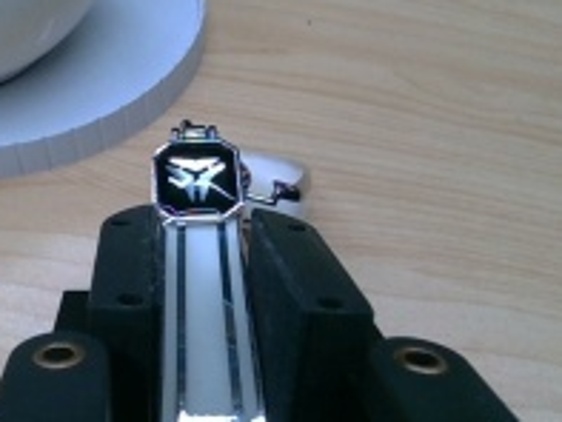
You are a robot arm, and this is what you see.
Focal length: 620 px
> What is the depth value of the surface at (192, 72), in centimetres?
24.8 centimetres
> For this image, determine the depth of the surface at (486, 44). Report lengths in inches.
11.0 inches
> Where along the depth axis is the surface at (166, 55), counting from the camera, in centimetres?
23.6 centimetres
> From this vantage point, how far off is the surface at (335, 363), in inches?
3.1 inches
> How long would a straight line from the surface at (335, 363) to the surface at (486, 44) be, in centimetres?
23.3 centimetres
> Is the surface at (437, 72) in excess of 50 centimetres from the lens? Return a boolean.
false
